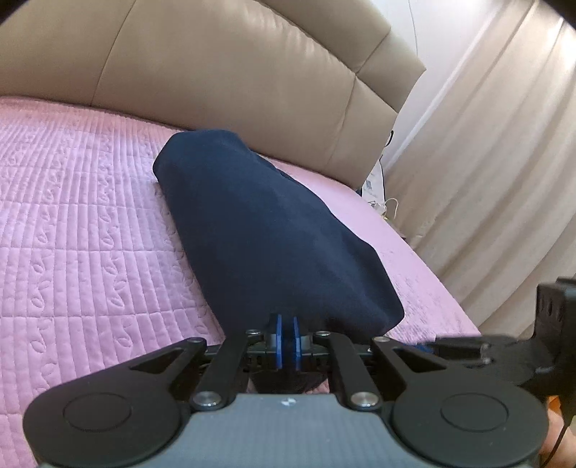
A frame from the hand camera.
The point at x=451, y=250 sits 1.129 m from the camera.
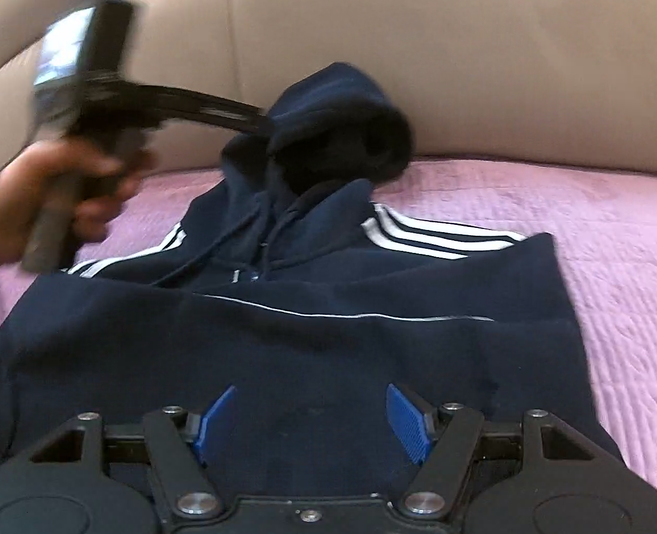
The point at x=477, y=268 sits 0.278 m from the camera.
